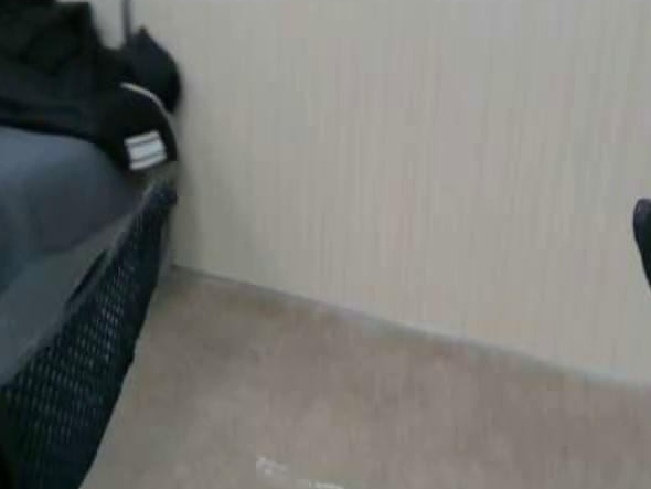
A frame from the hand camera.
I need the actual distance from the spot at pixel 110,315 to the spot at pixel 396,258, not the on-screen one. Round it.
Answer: Close to 40 inches.
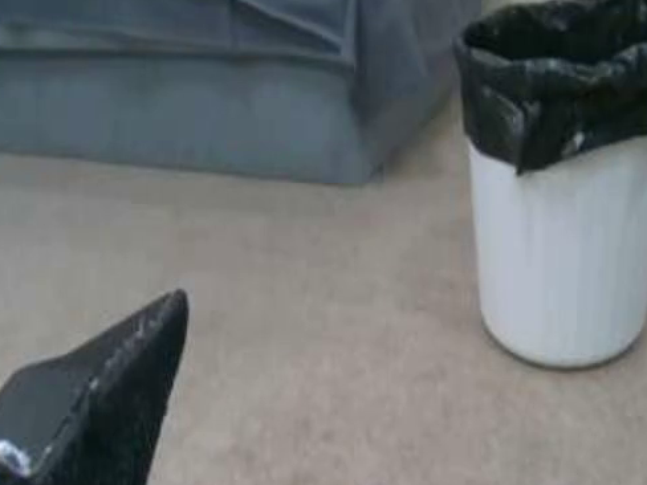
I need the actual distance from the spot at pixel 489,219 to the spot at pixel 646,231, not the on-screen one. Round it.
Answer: Close to 6 inches.
